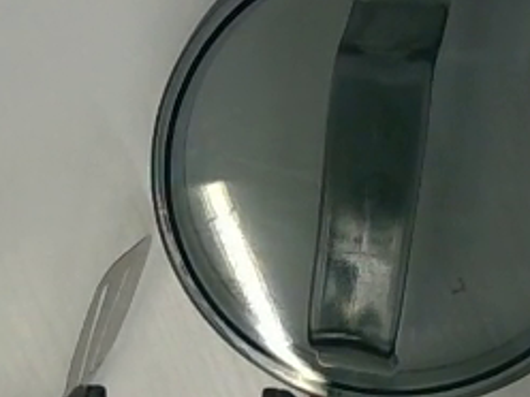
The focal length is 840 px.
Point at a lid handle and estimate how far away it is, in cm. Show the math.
Pixel: (392, 35)
Endpoints: (323, 168), (420, 182)
Size in the image = sqrt((420 - 323)^2 + (182 - 168)^2) = 98 px
Real size: about 2.4 cm
Distance from the camera = focal length * real size / size in the image = 840 * 2.4 / 98 = 20.6 cm
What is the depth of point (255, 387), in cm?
29.1
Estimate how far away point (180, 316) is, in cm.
29.1
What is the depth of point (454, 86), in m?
0.232
